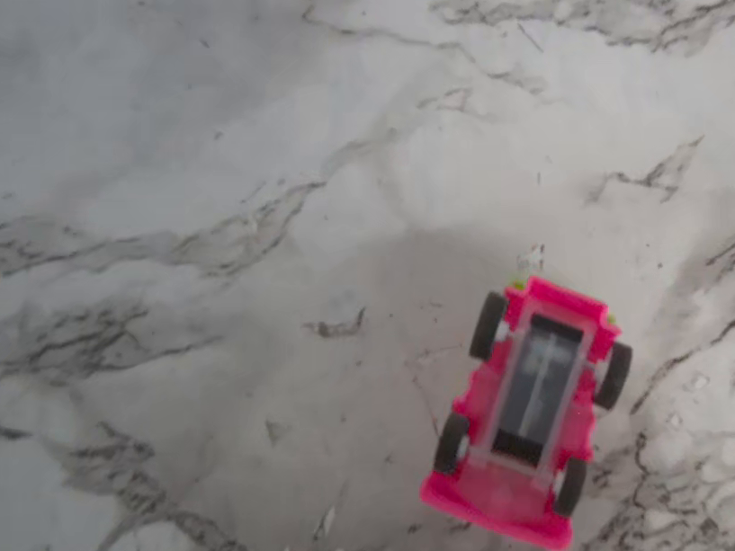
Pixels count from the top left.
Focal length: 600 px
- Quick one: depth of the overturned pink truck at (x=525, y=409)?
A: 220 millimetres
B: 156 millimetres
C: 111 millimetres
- C
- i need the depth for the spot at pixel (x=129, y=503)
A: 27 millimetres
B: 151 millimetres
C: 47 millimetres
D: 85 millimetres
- B
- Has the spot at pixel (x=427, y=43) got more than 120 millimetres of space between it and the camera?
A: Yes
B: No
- A
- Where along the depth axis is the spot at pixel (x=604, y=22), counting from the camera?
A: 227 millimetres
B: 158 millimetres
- B
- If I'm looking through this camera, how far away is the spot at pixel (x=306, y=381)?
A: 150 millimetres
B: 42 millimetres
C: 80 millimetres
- A
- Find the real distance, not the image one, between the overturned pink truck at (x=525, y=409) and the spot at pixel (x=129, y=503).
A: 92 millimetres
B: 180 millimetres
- A
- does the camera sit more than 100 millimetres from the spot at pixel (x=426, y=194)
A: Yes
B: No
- A
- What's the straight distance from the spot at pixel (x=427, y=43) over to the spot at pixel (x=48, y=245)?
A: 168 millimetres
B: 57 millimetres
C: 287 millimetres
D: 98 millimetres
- D
